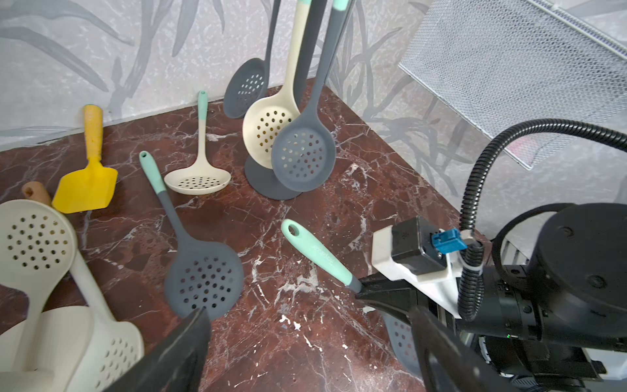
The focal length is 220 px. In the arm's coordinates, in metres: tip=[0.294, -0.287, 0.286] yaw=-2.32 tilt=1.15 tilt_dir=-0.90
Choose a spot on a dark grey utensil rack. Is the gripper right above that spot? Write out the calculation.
Dark grey utensil rack: at (267, 183)
Going straight down, the gripper lands at: (250, 358)
Offset right in the image: about -0.010 m, after correcting for the viewing angle (in raw pixels, the point is right of the landing spot)
Offset up in the image: about 0.280 m
Image right, in the arm's axes = (cos(yaw), sin(yaw)) = (cos(-2.32), sin(-2.32)) = (-0.681, -0.732)
Image up, in the arm's axes = (-sin(yaw), cos(yaw)) = (0.732, -0.681)
Move = offset right * image right + offset up * image up = -0.010 * (-0.681, -0.732) + 0.280 * (0.732, -0.681) = (0.212, -0.183) m
New position = tip + move = (0.294, -0.287) + (0.212, -0.183) = (0.506, -0.470) m
Length of the move = sqrt(0.212^2 + (-0.183)^2) = 0.280 m
Lined up (within 0.02 m)? 0.280 >= 0.02, so no
